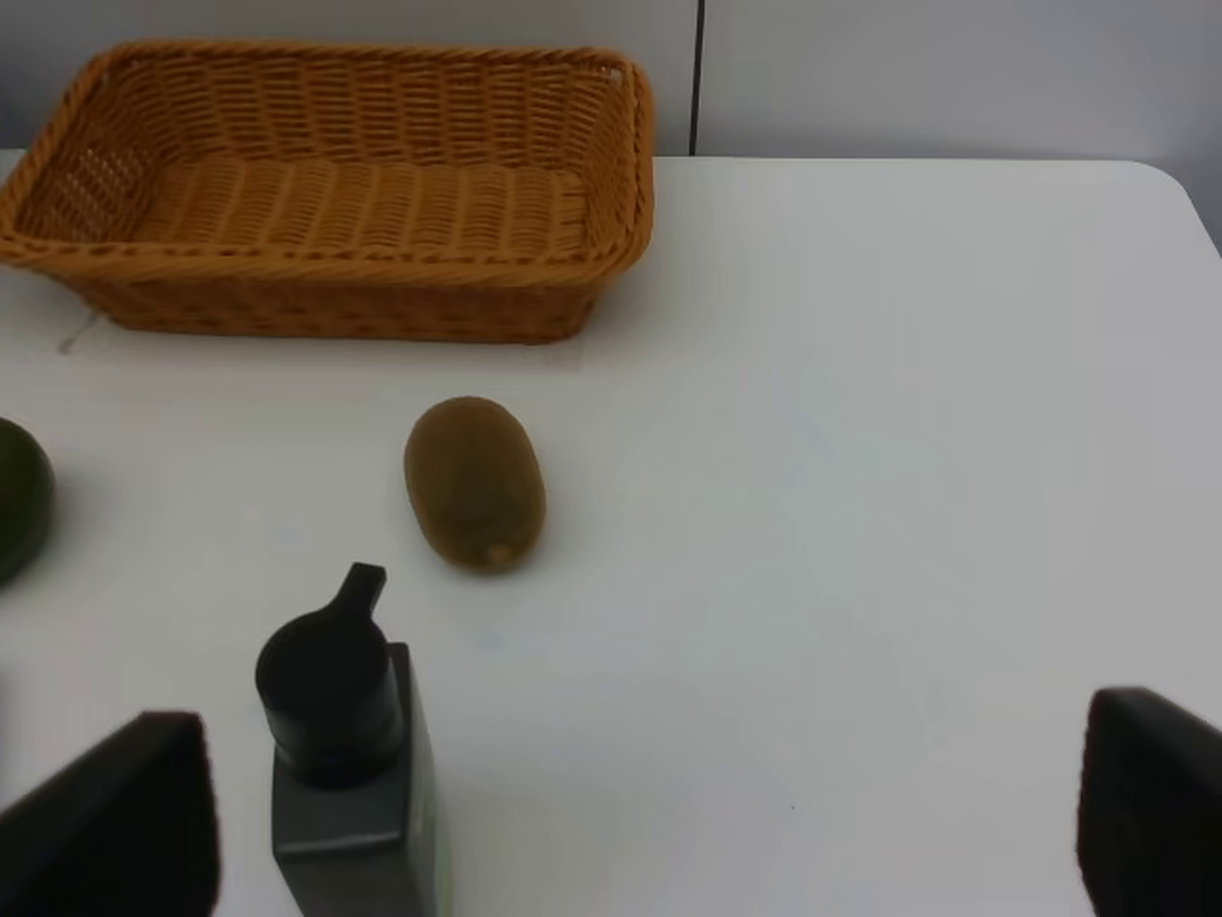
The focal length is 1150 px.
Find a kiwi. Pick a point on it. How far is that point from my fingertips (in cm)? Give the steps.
Where the fingertips would meet: at (651, 762), depth ~ 12.0 cm
Kiwi: at (474, 484), depth ~ 44.4 cm
Forward = object depth - fingertip depth = 44.4 - 12.0 = 32.4 cm
Right of the fingertips ~ -5.6 cm
Down from the fingertips ~ -2.4 cm
Straight-line distance = sqrt(forward**2 + right**2 + down**2) = sqrt(32.4**2 + (-5.6)**2 + (-2.4)**2) = 33.0 cm
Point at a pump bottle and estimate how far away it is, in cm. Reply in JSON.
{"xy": [348, 767], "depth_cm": 27.6}
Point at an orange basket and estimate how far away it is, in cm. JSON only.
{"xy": [346, 295], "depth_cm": 52.2}
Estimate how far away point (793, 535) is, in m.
0.478
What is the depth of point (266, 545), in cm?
47.7
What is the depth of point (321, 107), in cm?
64.1
